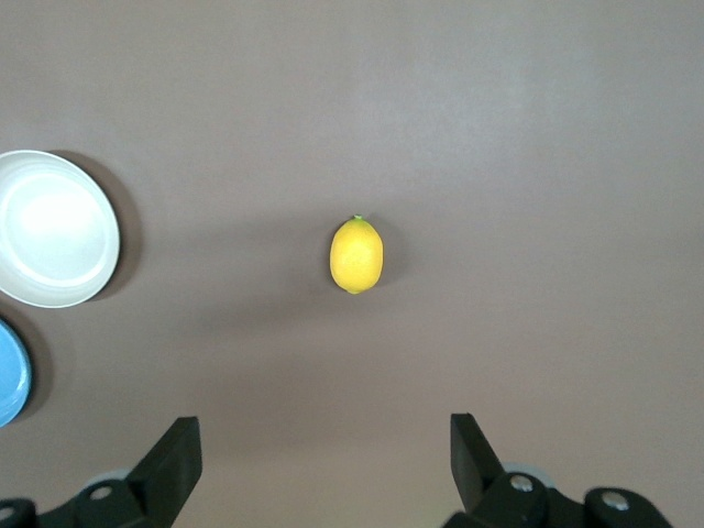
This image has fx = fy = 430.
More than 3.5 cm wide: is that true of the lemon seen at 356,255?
Yes.
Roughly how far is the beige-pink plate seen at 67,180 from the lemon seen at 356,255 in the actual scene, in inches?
14 in.
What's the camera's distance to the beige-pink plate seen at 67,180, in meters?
0.52 m.
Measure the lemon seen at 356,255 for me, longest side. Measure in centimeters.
9 cm.
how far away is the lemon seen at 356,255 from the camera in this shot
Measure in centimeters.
48 cm.
